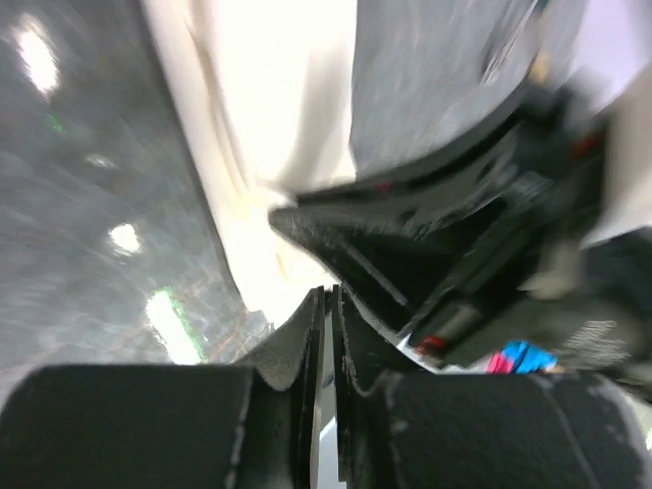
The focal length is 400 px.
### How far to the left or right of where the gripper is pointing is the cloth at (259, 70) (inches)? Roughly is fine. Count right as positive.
-1

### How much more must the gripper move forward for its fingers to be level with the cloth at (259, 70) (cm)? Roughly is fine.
9

